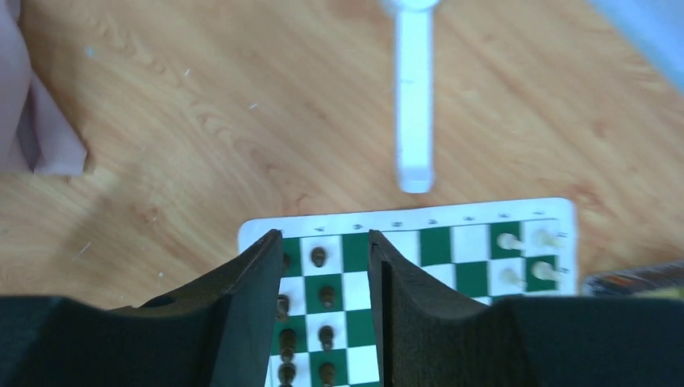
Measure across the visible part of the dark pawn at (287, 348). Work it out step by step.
True size ≈ 3.0 cm
Endpoints: (287, 328), (287, 361)
Apparent size = 361 - 328 = 33 px
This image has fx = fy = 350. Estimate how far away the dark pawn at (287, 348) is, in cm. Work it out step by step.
Depth = focal length × true size / apparent size = 350 × 3.0 / 33 = 31.8 cm
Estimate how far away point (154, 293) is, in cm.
31.7
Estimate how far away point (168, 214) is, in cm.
31.4
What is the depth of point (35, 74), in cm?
29.6
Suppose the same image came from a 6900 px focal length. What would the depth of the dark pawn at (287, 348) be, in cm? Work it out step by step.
Depth = focal length × true size / apparent size = 6900 × 3.0 / 33 = 627.3 cm
